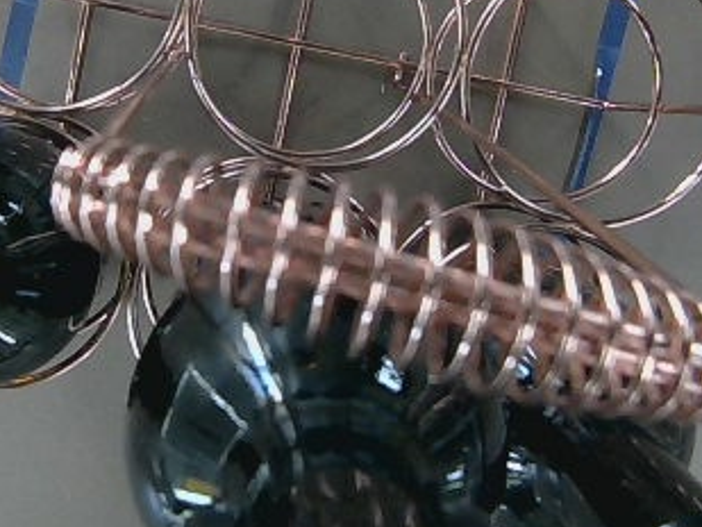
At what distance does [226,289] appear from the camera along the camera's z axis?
0.379 ft

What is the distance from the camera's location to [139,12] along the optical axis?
1.363 ft

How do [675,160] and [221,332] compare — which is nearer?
[221,332]

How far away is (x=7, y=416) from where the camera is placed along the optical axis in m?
0.442

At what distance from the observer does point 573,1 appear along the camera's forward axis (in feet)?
1.427

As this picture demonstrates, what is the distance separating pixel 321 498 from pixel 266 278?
4.1cm

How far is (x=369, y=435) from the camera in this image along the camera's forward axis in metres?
0.162

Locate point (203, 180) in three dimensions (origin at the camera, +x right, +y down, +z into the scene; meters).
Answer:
(-0.017, -0.009, 0.118)

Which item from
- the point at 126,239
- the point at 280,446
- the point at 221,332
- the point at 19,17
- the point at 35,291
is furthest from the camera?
the point at 19,17

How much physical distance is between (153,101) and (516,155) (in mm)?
154

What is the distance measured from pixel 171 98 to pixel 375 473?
0.986 ft

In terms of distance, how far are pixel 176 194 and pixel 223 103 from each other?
31.8cm

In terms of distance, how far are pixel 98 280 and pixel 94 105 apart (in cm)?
13.2

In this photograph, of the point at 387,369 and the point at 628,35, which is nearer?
the point at 387,369

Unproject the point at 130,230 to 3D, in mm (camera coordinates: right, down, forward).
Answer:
(-25, -4, 118)

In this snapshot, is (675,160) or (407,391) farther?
(675,160)

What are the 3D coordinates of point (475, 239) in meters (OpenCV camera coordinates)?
(0.014, -0.003, 0.117)

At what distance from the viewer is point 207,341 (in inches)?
7.33

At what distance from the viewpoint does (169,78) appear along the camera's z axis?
0.422m

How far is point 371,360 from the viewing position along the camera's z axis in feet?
0.577

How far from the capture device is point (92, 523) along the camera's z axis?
45.4 centimetres

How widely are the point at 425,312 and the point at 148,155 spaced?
37mm

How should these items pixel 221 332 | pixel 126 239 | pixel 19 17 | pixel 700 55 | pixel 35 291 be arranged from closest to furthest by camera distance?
pixel 126 239
pixel 221 332
pixel 35 291
pixel 19 17
pixel 700 55
